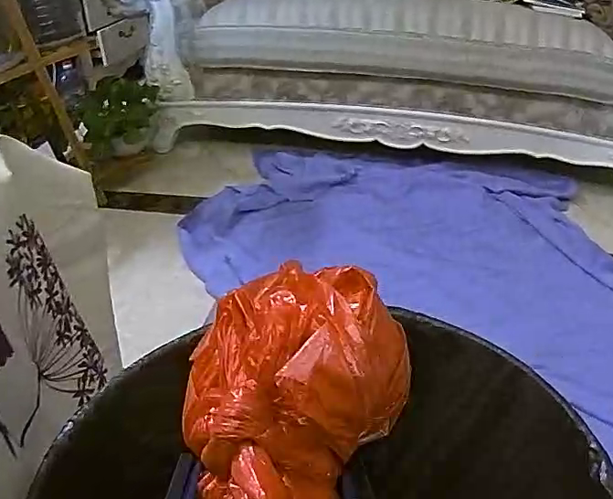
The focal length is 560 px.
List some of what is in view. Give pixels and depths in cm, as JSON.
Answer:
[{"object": "purple cloth", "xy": [544, 273], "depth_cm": 121.6}, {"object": "crumpled orange plastic bag", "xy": [289, 402], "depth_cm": 9.7}, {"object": "open trash bin", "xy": [498, 429], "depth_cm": 27.2}, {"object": "white sofa", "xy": [417, 18], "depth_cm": 144.0}]

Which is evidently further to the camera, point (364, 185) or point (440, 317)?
point (364, 185)

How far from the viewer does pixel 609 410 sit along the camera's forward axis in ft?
2.91

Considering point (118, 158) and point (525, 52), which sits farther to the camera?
point (118, 158)

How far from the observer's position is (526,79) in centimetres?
139.1

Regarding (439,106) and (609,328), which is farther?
(439,106)

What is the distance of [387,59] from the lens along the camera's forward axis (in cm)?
148.4

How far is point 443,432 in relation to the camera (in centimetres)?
29.8

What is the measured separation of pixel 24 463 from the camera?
0.24 m

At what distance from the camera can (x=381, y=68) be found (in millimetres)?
1508

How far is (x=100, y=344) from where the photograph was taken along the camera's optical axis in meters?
0.49

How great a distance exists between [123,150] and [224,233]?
50.7 centimetres

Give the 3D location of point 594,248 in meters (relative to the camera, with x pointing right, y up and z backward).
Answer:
(0.718, 0.025, -1.282)

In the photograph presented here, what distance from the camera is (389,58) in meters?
1.48

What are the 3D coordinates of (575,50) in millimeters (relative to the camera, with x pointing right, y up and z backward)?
(707, 546, -1312)

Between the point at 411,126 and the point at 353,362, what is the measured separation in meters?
1.57

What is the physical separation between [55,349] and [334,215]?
1.10m

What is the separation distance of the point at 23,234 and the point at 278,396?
340 millimetres
